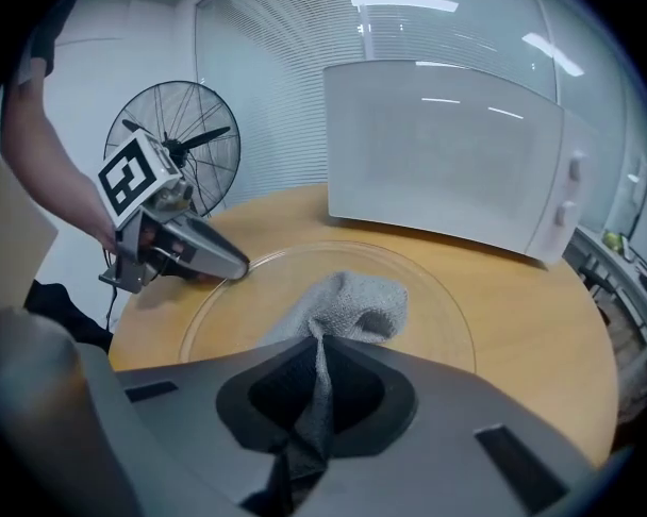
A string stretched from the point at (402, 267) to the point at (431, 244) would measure 9.8cm.
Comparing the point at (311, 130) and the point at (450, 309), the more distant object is the point at (311, 130).
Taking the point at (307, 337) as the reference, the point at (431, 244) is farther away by 13.4cm.
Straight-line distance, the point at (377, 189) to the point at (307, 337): 22.4cm.
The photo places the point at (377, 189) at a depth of 22.9cm.
